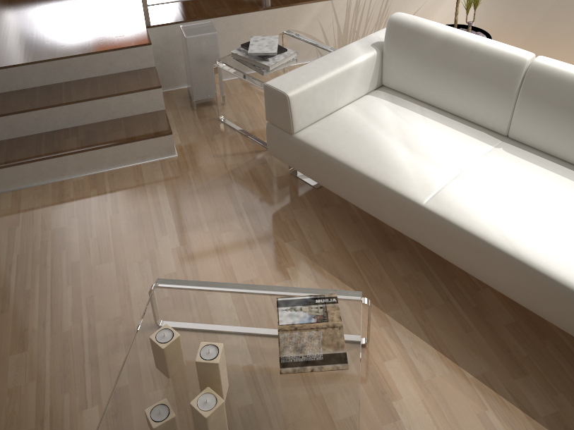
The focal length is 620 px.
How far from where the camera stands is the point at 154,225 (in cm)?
288

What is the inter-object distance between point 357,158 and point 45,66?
72.8 inches

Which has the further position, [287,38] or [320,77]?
[287,38]

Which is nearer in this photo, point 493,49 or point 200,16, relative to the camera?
point 493,49

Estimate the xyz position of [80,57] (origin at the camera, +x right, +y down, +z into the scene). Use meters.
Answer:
(-1.14, -0.86, 3.31)

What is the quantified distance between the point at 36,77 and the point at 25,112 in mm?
263

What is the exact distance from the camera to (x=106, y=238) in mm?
2831

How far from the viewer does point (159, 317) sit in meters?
2.15

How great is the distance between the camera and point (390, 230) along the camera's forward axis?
9.19ft

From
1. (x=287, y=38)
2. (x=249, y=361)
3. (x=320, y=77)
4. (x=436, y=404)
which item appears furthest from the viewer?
(x=287, y=38)

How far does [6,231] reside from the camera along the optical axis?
9.49ft

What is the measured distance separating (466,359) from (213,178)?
1.48 m

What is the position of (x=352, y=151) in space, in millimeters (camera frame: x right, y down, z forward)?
(276, -264, 2595)

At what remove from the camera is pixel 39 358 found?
2.36 metres

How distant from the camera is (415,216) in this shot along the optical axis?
2381 mm

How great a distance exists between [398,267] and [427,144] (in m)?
0.52

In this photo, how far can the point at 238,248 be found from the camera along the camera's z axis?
2.75 metres

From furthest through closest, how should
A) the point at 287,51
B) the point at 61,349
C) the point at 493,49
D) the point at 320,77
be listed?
the point at 287,51, the point at 320,77, the point at 493,49, the point at 61,349

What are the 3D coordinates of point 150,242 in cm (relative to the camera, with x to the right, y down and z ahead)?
(-61, 12, 280)

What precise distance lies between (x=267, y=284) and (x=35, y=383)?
90cm

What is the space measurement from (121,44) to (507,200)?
7.35 ft

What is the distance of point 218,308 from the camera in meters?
2.17

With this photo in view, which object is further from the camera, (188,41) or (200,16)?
(200,16)
